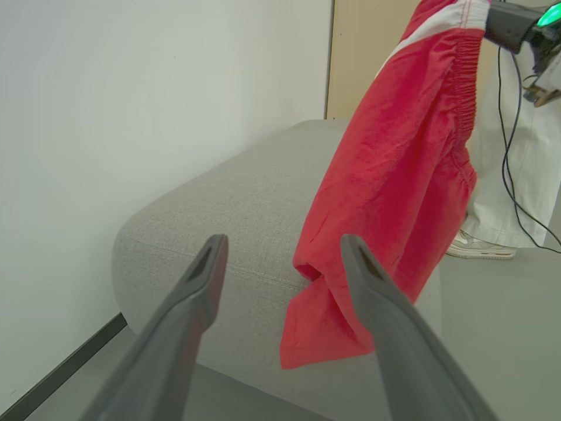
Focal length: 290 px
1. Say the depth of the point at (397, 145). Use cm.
21.4
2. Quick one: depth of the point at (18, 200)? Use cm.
45.3
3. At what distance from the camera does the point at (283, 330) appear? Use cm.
37.5
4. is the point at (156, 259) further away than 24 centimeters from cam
yes
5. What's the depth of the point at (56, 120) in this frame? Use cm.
47.5
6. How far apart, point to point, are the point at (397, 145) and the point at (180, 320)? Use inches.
7.8
